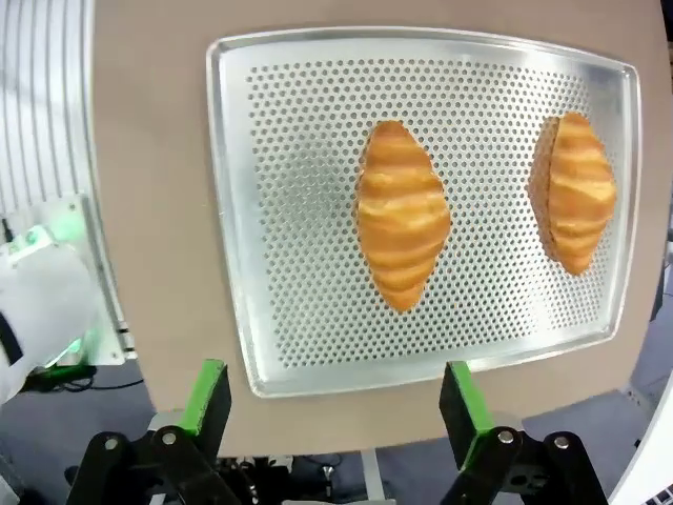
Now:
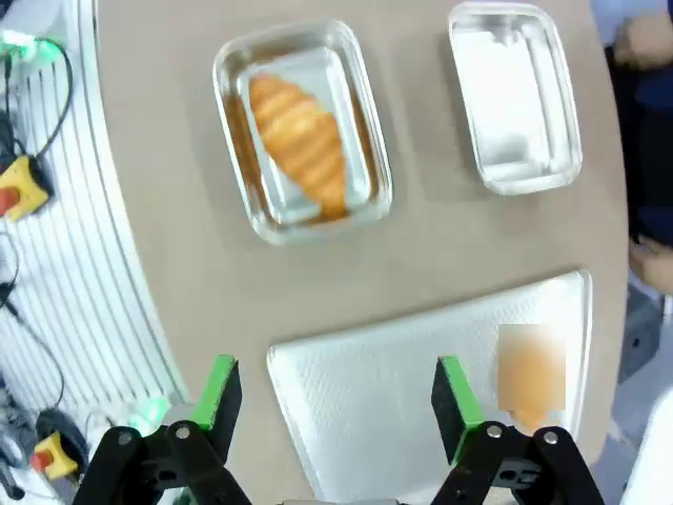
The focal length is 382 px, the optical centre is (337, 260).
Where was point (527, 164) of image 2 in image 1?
out of view
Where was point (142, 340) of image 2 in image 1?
[70, 118]
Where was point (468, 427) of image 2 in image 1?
on the gripper
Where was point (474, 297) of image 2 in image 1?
[505, 36]
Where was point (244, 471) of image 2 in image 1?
[141, 272]
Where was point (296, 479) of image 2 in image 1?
[215, 296]
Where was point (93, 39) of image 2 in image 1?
out of view
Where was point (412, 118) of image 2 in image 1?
out of view
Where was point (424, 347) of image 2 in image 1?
[436, 82]
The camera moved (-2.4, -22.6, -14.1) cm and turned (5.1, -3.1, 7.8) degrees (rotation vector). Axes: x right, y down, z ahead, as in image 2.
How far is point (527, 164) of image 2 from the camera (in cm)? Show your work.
Match in image 1: out of view, so can't triangulate
Estimated depth ≈ 37.0 cm
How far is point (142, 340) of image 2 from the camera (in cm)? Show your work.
Match in image 1: (70, 118)
Lens distortion: too large to triangulate
Estimated depth ≈ 54.5 cm
